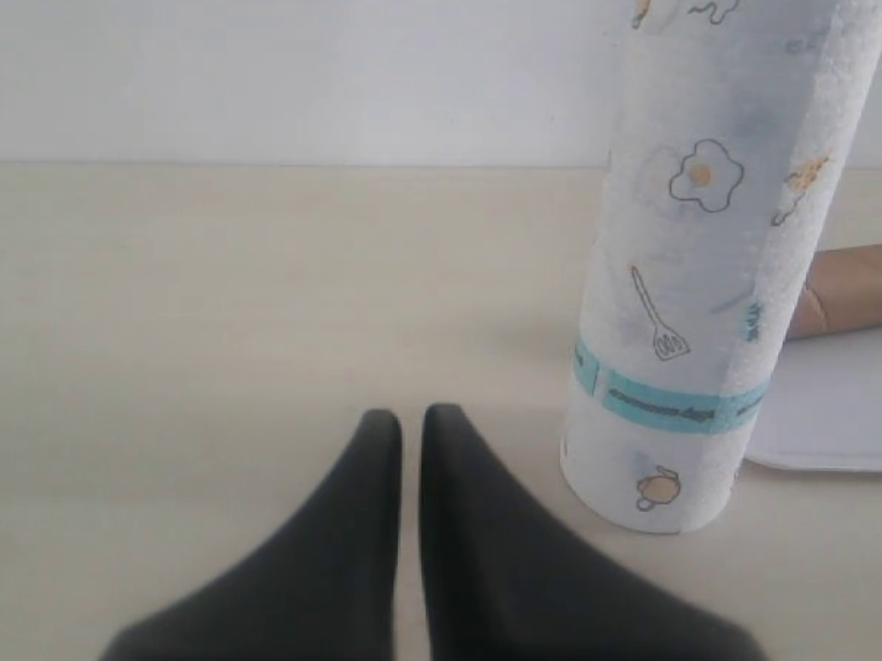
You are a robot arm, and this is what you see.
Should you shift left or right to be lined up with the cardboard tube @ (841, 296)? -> right
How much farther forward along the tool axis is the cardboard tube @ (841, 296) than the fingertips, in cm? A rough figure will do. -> ~31 cm
